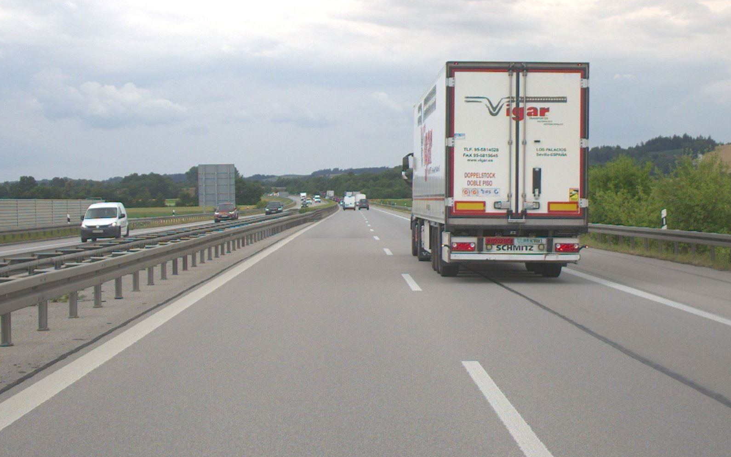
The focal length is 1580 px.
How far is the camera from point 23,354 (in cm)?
1520

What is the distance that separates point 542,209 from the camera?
2717 centimetres

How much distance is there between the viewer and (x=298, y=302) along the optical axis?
74.5 feet

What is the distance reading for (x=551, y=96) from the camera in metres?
27.4

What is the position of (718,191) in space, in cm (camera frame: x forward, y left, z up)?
(4731, -1059, 108)

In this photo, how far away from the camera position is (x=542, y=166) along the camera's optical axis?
27.4 m

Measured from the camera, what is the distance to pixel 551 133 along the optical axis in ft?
89.9

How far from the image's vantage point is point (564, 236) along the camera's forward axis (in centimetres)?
2772

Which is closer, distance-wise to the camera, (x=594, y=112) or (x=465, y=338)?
(x=465, y=338)

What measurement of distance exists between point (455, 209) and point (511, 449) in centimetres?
2034

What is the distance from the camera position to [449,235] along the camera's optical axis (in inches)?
1326

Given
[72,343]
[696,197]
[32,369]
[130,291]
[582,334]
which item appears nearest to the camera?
[32,369]

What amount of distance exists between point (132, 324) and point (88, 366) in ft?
15.0

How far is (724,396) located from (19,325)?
25.4 feet

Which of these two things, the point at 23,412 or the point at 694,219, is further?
the point at 694,219

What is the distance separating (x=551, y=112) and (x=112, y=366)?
14.7m

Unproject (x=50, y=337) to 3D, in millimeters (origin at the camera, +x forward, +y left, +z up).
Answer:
(17011, 3403, -1171)

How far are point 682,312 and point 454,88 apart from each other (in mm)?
10579

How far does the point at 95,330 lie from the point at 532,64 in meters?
11.7

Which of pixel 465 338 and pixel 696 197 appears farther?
pixel 696 197

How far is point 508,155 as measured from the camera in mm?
27446

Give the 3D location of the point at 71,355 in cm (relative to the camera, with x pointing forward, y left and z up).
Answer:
(1500, 280, -120)

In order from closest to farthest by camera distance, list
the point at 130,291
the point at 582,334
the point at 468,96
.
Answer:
1. the point at 582,334
2. the point at 130,291
3. the point at 468,96
